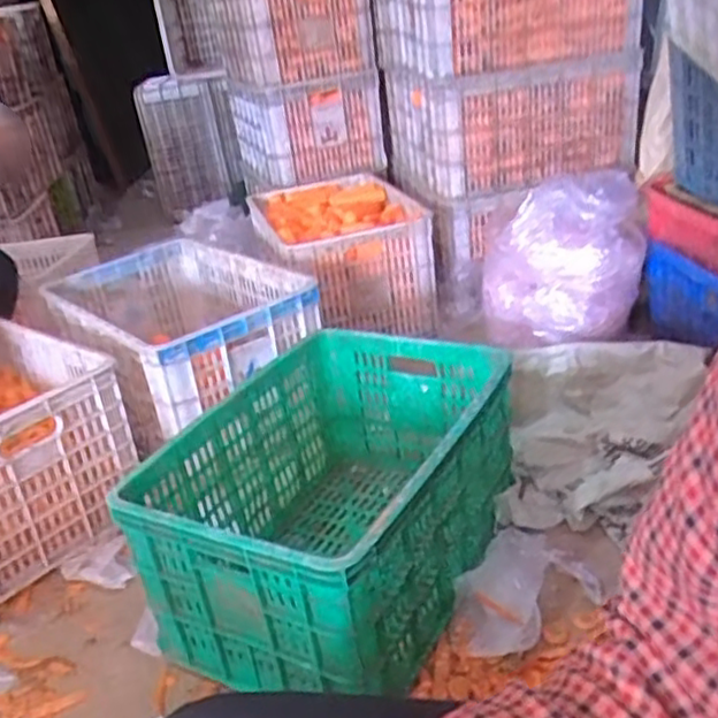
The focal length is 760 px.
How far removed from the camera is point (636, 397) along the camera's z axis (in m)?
1.20

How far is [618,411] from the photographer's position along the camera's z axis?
1.19 meters

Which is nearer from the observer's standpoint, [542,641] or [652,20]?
[542,641]

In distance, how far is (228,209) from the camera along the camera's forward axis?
2313 millimetres

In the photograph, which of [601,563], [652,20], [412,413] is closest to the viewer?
[601,563]

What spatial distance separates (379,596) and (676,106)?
95.5 centimetres

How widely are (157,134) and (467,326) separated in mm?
1591

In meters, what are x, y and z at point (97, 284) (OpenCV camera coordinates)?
(-0.561, -0.159, 1.627)

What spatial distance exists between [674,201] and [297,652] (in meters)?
0.94

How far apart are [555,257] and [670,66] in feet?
1.20

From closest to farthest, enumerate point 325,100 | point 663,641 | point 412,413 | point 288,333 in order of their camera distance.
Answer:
point 663,641, point 412,413, point 288,333, point 325,100

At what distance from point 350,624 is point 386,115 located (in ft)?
4.96

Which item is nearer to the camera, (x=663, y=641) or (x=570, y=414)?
(x=663, y=641)

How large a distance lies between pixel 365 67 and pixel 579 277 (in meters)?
1.01

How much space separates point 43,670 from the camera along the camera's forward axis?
1004 millimetres

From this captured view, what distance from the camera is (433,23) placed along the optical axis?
1568 millimetres

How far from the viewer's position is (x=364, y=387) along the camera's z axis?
1.26m

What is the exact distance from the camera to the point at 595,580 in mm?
1004

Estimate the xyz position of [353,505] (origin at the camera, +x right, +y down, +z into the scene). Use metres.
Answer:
(-0.008, 0.237, 1.229)

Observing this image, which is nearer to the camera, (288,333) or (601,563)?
(601,563)

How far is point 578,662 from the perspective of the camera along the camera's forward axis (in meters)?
0.36

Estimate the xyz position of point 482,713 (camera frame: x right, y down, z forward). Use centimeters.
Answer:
(5.3, 15.2, 32.5)

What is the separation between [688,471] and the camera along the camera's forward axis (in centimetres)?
29.0
